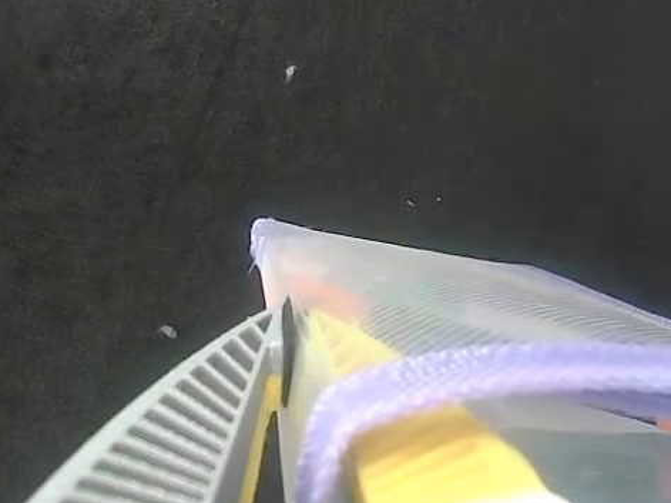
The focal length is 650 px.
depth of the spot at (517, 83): 268 mm
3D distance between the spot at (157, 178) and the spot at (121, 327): 59 mm
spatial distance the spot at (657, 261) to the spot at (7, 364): 263 mm
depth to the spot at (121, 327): 254 mm
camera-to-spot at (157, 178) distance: 256 mm
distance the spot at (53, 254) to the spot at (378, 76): 145 mm
